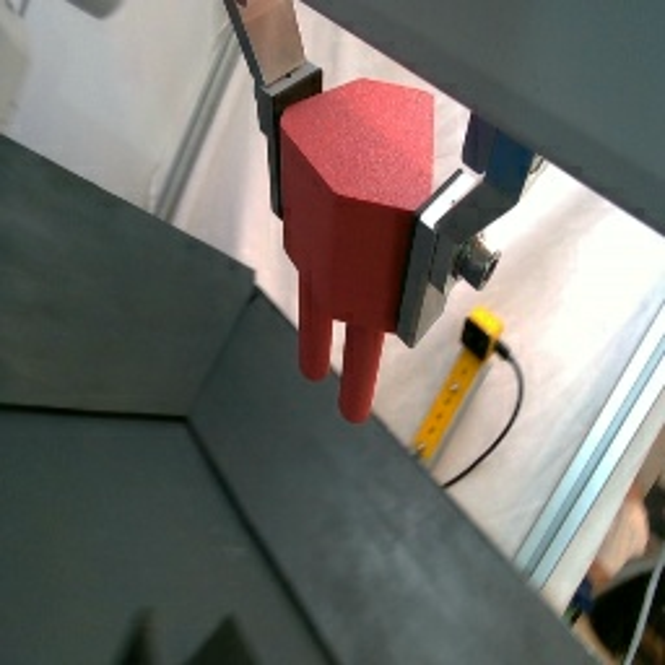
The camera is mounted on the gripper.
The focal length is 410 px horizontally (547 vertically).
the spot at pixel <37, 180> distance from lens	43.4 centimeters
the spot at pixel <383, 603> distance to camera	43.9 centimeters
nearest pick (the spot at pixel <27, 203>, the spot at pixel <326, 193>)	The spot at pixel <326, 193>
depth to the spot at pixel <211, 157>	96.3 centimeters
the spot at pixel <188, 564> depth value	39.7 centimeters
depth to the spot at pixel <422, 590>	44.7 centimeters
